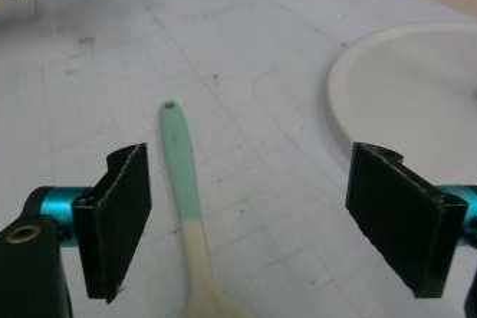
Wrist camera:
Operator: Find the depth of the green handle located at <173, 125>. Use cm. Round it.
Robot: 22 cm
